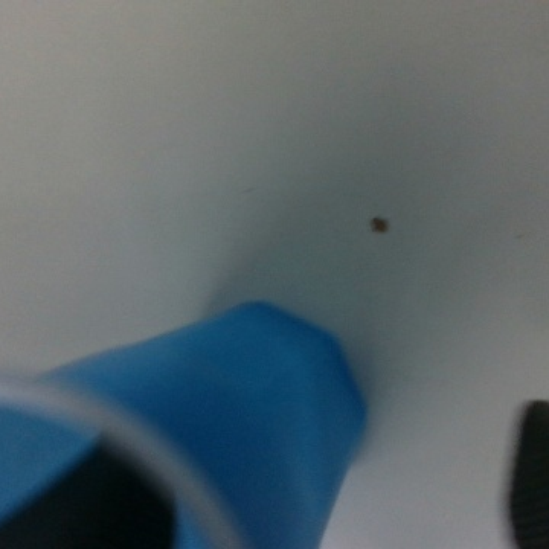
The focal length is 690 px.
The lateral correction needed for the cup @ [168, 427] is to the left.
